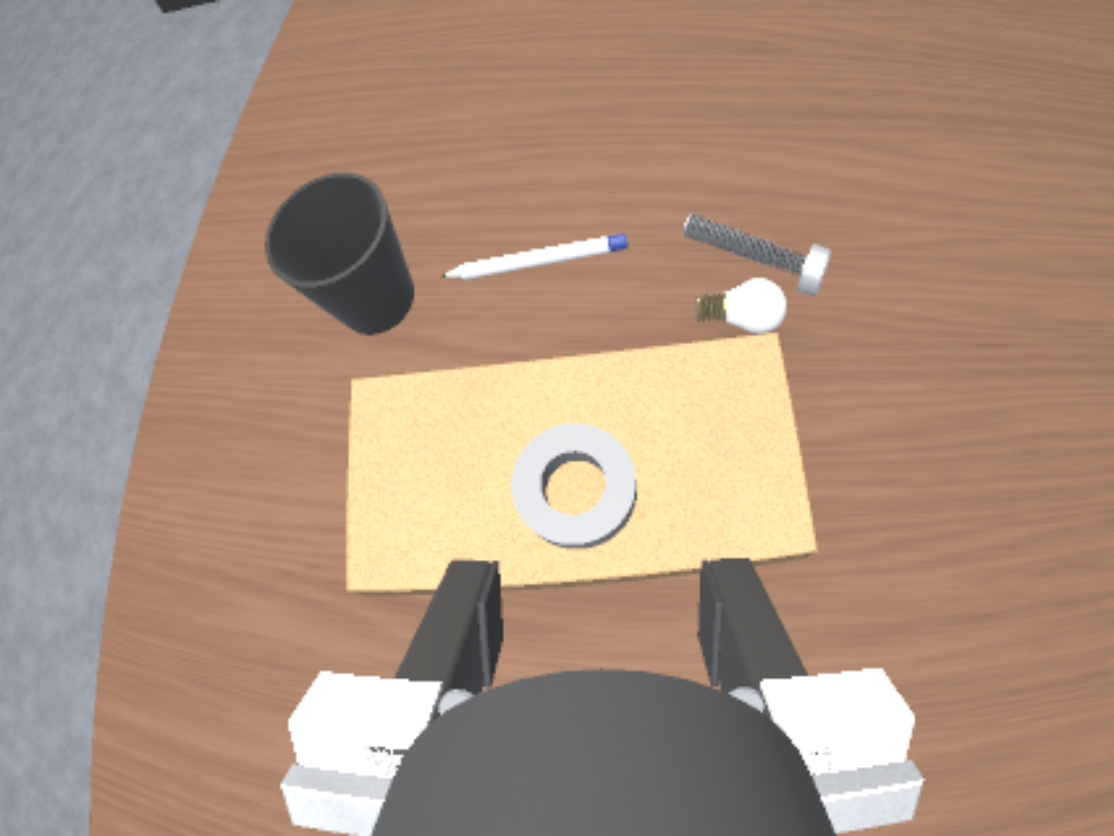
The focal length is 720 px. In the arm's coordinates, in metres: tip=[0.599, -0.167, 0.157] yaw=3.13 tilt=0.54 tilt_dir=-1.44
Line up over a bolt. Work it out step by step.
Bolt: pixel (761, 250)
Where the gripper would land: (638, 625)
Error right in the image ≈ 0.081 m
Error up in the image ≈ 0.213 m
Image right, in the arm's axes = (cos(yaw), sin(yaw)) = (cos(3.13), sin(3.13)) = (-1.000, 0.012)
Image up, in the arm's axes = (-sin(yaw), cos(yaw)) = (-0.012, -1.000)
Move = error right × image right + error up × image up = 0.081 × (-1.000, 0.012) + 0.213 × (-0.012, -1.000) = (-0.084, -0.212) m
Target = tip + move = (0.599, -0.167) + (-0.084, -0.212) = (0.515, -0.379) m
Length of the move = √((-0.084)² + (-0.212)²) = 0.228 m
Lined up already (within 0.02 m)? 0.228 ≥ 0.02, so no
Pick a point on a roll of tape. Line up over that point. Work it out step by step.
Roll of tape: pixel (567, 452)
Where the gripper would land: (638, 625)
Error right in the image ≈ -0.032 m
Error up in the image ≈ 0.085 m
Image right, in the arm's axes = (cos(yaw), sin(yaw)) = (cos(3.13), sin(3.13)) = (-1.000, 0.012)
Image up, in the arm's axes = (-sin(yaw), cos(yaw)) = (-0.012, -1.000)
Move = error right × image right + error up × image up = -0.032 × (-1.000, 0.012) + 0.085 × (-0.012, -1.000) = (0.031, -0.085) m
Target = tip + move = (0.599, -0.167) + (0.031, -0.085) = (0.630, -0.252) m
Length of the move = √(0.031² + (-0.085)²) = 0.090 m
Lined up already (within 0.02 m)? 0.090 ≥ 0.02, so no
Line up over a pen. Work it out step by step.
Pen: pixel (538, 258)
Where the gripper would land: (638, 625)
Error right in the image ≈ -0.057 m
Error up in the image ≈ 0.221 m
Image right, in the arm's axes = (cos(yaw), sin(yaw)) = (cos(3.13), sin(3.13)) = (-1.000, 0.012)
Image up, in the arm's axes = (-sin(yaw), cos(yaw)) = (-0.012, -1.000)
Move = error right × image right + error up × image up = -0.057 × (-1.000, 0.012) + 0.221 × (-0.012, -1.000) = (0.054, -0.222) m
Target = tip + move = (0.599, -0.167) + (0.054, -0.222) = (0.653, -0.389) m
Length of the move = √(0.054² + (-0.222)²) = 0.228 m
Lined up already (within 0.02 m)? 0.228 ≥ 0.02, so no
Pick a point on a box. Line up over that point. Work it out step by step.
Box: pixel (656, 402)
Where the gripper would land: (638, 625)
Error right in the image ≈ 0.014 m
Error up in the image ≈ 0.115 m
Image right, in the arm's axes = (cos(yaw), sin(yaw)) = (cos(3.13), sin(3.13)) = (-1.000, 0.012)
Image up, in the arm's axes = (-sin(yaw), cos(yaw)) = (-0.012, -1.000)
Move = error right × image right + error up × image up = 0.014 × (-1.000, 0.012) + 0.115 × (-0.012, -1.000) = (-0.015, -0.115) m
Target = tip + move = (0.599, -0.167) + (-0.015, -0.115) = (0.584, -0.282) m
Length of the move = √((-0.015)² + (-0.115)²) = 0.116 m
Lined up already (within 0.02 m)? 0.116 ≥ 0.02, so no
